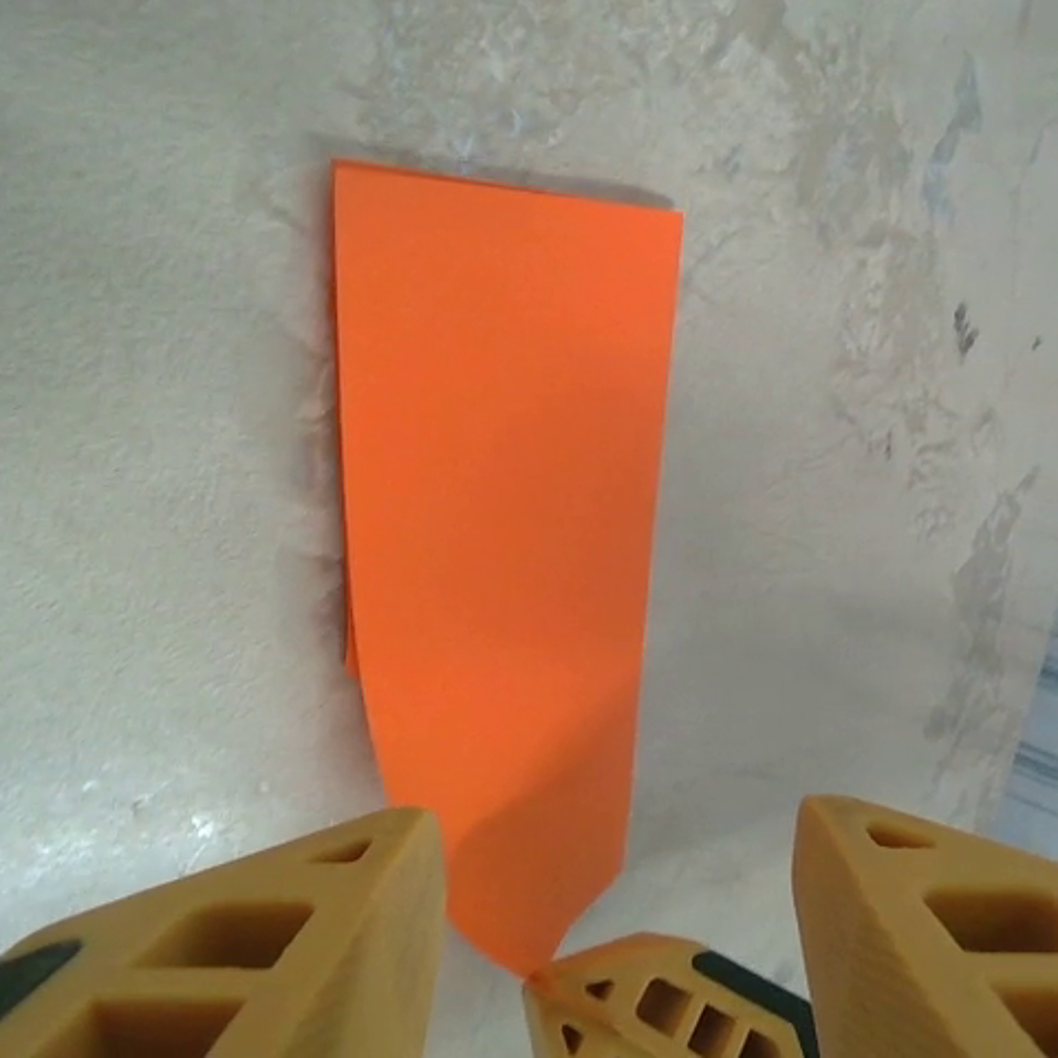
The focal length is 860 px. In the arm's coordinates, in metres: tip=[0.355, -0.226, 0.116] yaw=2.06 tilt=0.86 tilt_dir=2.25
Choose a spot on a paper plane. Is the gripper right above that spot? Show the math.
Paper plane: at (503, 508)
Spot straight below the gripper: (206, 602)
Gap right in the image: about 0.066 m
Gap up in the image: about 0.005 m
Image right, in the arm's axes = (cos(yaw), sin(yaw)) = (cos(2.06), sin(2.06)) = (-0.470, 0.883)
Image up, in the arm's axes = (-sin(yaw), cos(yaw)) = (-0.883, -0.470)
Move = gap right * image right + gap up * image up = 0.066 * (-0.470, 0.883) + 0.005 * (-0.883, -0.470) = (-0.035, 0.056) m
New position = tip + move = (0.355, -0.226) + (-0.035, 0.056) = (0.320, -0.170) m
Length of the move = sqrt((-0.035)^2 + 0.056^2) = 0.066 m
Lined up (within 0.02 m)? 0.066 >= 0.02, so no
